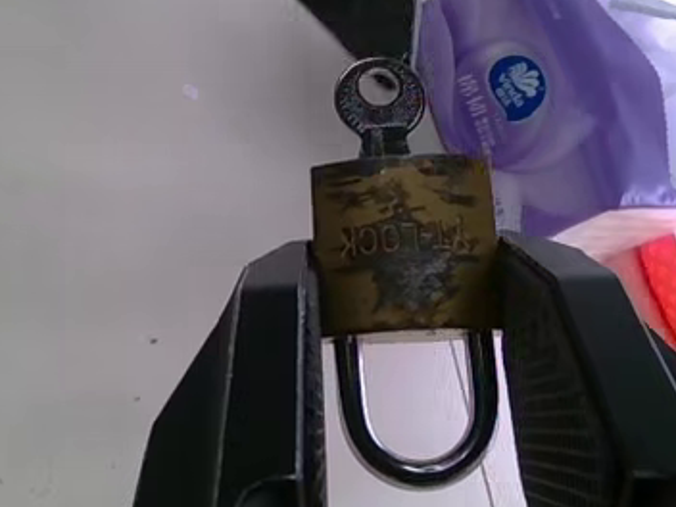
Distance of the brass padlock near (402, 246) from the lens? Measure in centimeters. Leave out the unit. 9.6
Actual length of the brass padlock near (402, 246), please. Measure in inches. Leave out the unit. 2.3
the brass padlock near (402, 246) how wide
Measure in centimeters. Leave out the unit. 2.2
